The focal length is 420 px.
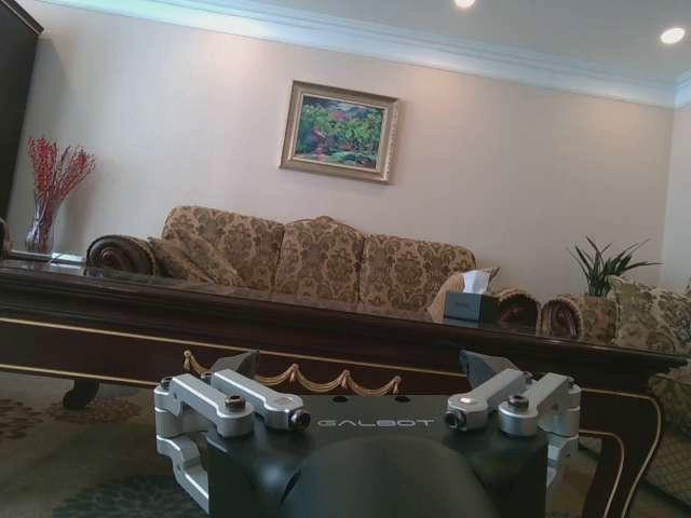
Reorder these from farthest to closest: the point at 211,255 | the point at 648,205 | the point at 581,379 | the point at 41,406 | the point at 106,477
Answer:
the point at 648,205 > the point at 211,255 > the point at 41,406 > the point at 106,477 > the point at 581,379

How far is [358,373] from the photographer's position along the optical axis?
0.874 m

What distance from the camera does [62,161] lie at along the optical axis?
278.3cm

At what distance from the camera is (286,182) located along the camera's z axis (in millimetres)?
2996

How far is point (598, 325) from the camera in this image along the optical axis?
177.9 cm

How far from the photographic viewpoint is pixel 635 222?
10.427 ft

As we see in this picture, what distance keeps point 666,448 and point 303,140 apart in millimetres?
2582

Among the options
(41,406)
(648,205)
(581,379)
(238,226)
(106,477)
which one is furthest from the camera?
(648,205)

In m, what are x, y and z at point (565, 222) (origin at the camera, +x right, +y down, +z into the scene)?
(1.677, -0.286, 3.133)

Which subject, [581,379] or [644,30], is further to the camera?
[644,30]

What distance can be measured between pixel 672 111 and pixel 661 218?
0.858 metres

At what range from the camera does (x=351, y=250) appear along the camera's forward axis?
2.723 meters

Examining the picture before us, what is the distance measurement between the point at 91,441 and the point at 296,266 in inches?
61.65

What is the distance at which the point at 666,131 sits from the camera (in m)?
3.262

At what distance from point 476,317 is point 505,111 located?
249.0 cm

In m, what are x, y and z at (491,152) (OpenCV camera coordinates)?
(1.125, -0.807, 3.129)

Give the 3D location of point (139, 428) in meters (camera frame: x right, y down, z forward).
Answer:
(-0.668, 0.560, 1.395)

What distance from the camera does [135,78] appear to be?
2955mm

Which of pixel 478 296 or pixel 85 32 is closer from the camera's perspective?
pixel 478 296

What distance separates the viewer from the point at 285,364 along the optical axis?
864 mm

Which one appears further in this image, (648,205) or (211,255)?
(648,205)

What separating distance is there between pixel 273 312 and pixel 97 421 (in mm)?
985

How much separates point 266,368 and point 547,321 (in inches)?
65.91
